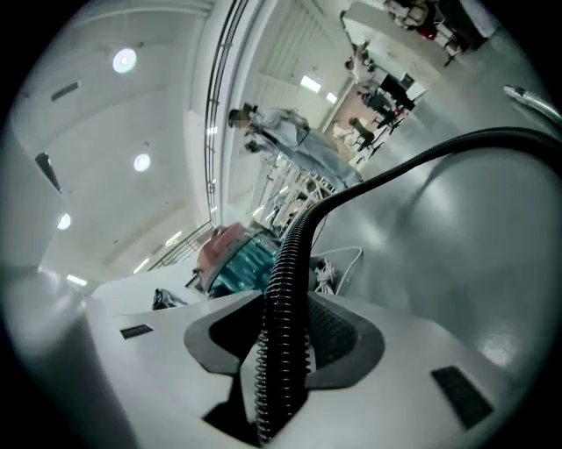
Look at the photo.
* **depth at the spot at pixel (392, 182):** 20.1 inches
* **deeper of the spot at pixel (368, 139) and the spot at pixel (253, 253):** the spot at pixel (368, 139)
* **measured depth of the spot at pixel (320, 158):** 42.5 inches
